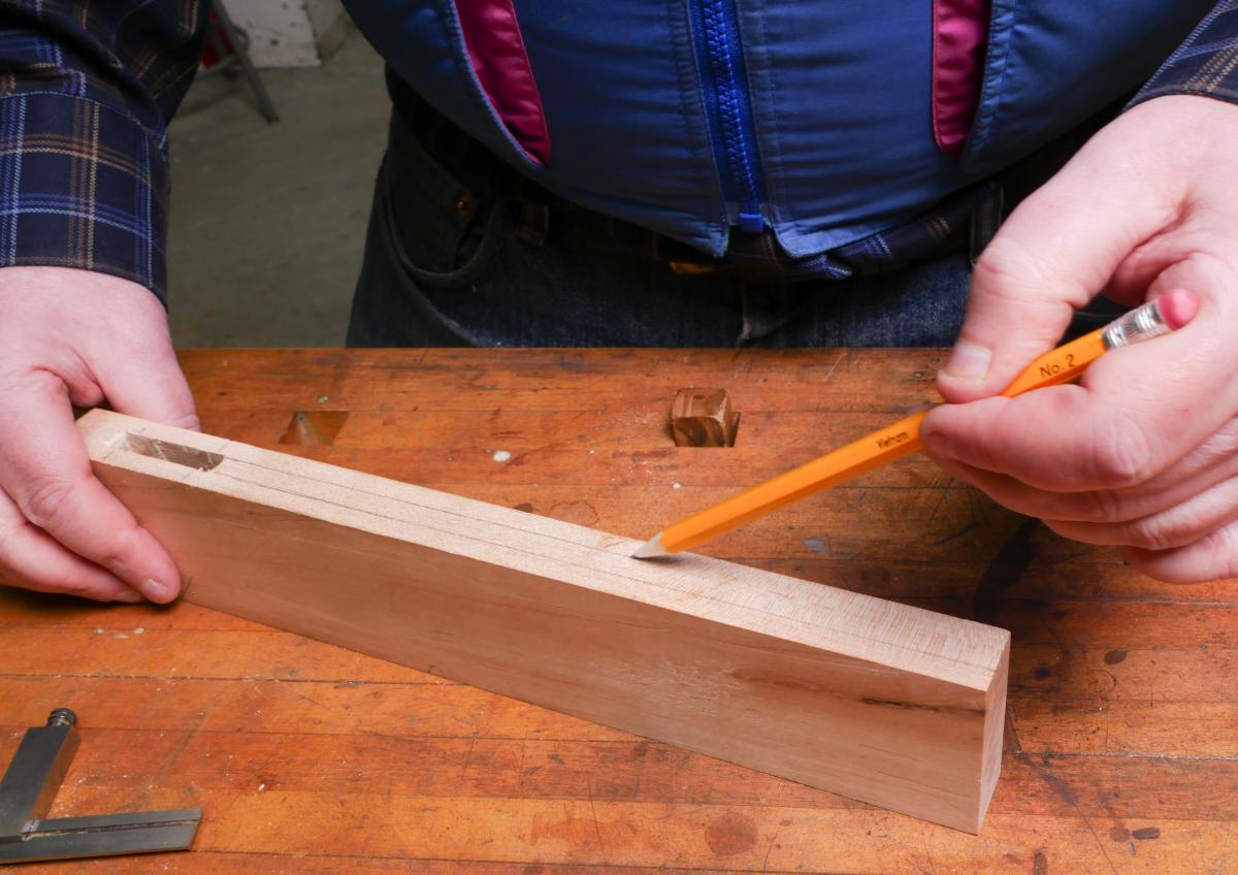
Is the distance from the camera to the spot at (875,82) smaller than the distance from the camera to the orange pencil?
No
Depth estimate for the spot at (808,645), please.
49.7 centimetres
The spot at (913,122) — depth?
60.2 centimetres
What's the depth of the blue jeans in this frame?
70.3 centimetres
